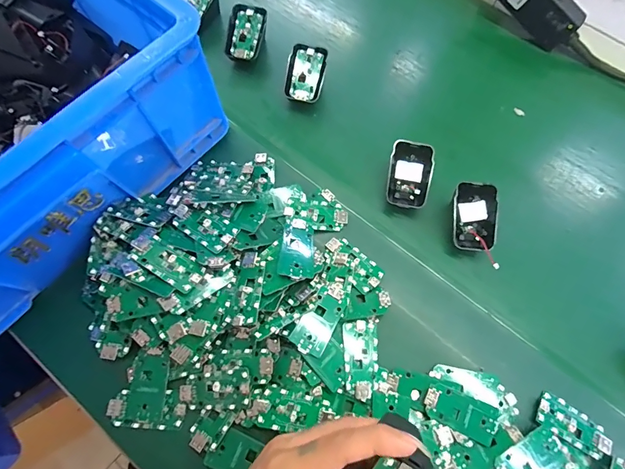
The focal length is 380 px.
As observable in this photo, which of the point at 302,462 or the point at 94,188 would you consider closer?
the point at 302,462

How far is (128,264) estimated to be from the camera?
0.332 metres

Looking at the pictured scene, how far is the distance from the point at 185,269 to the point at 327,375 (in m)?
0.154

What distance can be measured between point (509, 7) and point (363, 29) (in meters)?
0.198

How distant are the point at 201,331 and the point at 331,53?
385 millimetres

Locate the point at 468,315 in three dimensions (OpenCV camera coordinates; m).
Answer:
(0.153, 0.079, 0.365)

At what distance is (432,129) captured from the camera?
52.8 cm

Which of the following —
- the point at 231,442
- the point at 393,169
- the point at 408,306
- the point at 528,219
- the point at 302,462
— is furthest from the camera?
the point at 528,219

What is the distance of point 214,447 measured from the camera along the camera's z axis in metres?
0.323

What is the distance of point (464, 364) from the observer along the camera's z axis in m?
0.344

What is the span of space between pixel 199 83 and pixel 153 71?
5.7cm

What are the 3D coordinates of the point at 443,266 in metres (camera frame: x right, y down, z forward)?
(0.138, 0.033, 0.392)

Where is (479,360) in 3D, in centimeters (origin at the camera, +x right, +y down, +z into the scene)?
(15.6, 11.7, 34.6)

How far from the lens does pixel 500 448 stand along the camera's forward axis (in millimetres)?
311

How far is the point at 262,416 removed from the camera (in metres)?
0.325

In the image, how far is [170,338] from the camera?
0.329 metres

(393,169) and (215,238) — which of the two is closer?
(215,238)

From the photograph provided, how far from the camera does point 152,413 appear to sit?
0.337 metres

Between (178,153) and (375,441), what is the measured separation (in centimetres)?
32.6

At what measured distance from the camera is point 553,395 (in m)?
0.332

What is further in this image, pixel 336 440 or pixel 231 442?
pixel 231 442

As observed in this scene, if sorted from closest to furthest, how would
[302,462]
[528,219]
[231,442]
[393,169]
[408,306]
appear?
[302,462]
[231,442]
[408,306]
[393,169]
[528,219]

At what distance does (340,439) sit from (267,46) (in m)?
0.478
